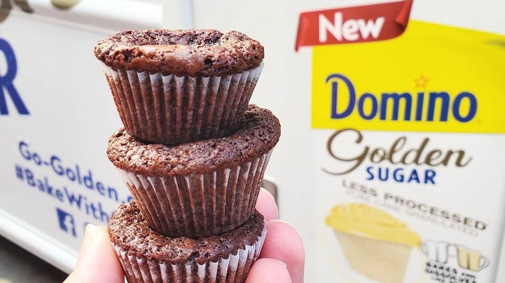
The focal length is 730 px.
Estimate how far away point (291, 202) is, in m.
0.311
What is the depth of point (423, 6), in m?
0.256
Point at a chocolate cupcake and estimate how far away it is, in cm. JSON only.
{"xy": [197, 177], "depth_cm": 21.0}
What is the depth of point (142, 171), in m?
0.209
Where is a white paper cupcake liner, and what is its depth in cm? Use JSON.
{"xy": [180, 103], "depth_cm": 20.6}
